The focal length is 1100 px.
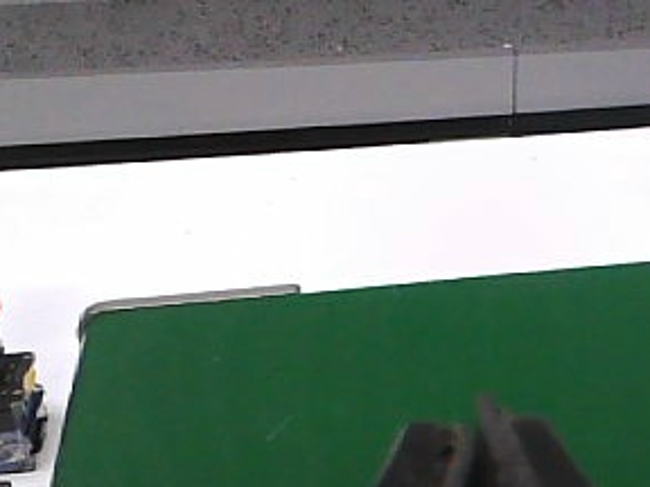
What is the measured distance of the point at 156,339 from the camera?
39.8 centimetres

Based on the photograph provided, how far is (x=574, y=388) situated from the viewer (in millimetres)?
360

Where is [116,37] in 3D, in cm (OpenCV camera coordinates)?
(-10.0, -10.0, 55.5)

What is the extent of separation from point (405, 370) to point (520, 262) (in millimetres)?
155

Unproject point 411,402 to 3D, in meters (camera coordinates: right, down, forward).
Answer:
(0.029, 0.052, 0.364)

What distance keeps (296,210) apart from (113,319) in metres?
0.166

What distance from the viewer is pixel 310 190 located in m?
0.569

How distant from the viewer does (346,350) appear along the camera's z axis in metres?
0.385

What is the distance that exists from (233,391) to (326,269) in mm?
153

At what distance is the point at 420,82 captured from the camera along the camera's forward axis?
0.574 metres

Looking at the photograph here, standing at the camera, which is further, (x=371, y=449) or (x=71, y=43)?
(x=71, y=43)

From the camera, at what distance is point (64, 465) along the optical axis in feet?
1.181

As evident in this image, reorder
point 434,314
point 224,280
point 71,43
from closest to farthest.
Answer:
point 434,314
point 224,280
point 71,43

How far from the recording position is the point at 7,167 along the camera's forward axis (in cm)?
61.3

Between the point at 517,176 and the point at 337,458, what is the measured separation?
0.255 m

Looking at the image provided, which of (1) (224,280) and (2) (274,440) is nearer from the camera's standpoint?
(2) (274,440)

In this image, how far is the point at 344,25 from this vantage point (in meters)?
0.547

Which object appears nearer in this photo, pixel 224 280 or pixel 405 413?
pixel 405 413

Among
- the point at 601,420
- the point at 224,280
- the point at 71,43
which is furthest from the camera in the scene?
the point at 71,43

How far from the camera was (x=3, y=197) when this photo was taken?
1.931ft

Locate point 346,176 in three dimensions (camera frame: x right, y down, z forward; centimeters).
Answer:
(1.1, -3.5, 57.6)

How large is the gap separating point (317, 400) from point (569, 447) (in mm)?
85
